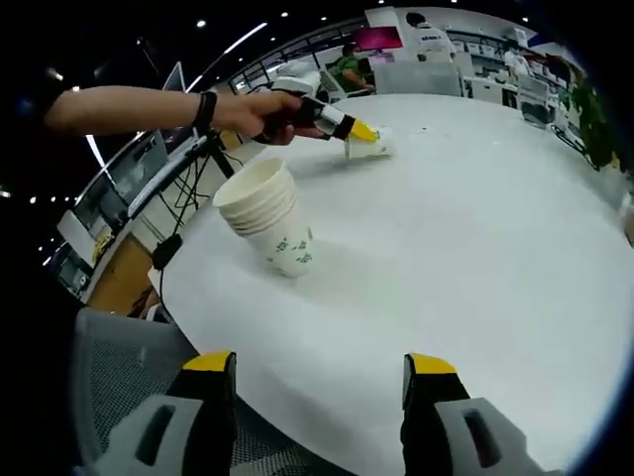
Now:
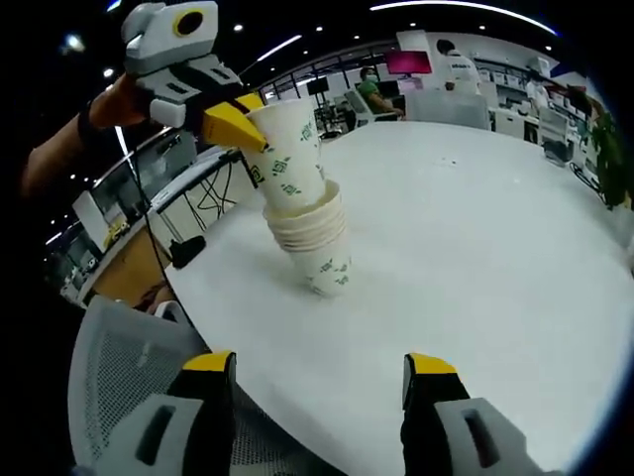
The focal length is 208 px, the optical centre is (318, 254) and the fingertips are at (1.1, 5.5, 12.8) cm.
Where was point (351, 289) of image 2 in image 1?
[317, 267]
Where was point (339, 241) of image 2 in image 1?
[290, 219]
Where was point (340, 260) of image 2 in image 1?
[297, 237]
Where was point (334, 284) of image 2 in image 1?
[297, 263]
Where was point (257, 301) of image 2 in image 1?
[230, 291]
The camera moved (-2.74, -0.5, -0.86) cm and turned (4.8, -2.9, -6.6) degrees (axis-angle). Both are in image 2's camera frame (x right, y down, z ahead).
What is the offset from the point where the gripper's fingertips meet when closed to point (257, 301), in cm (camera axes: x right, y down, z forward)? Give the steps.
Match in image 1: (230, 291)
Lens distortion: too large to triangulate
Estimated depth ≈ 26.7 cm
Right of the camera ≈ -8.3 cm
Down from the camera ≈ 6.4 cm
Offset = (right, down, depth) - fingertips = (-8.3, 6.4, 26.7) - (1.1, 5.5, 12.8) = (-9.4, 0.9, 13.9) cm
Between the fingers? no
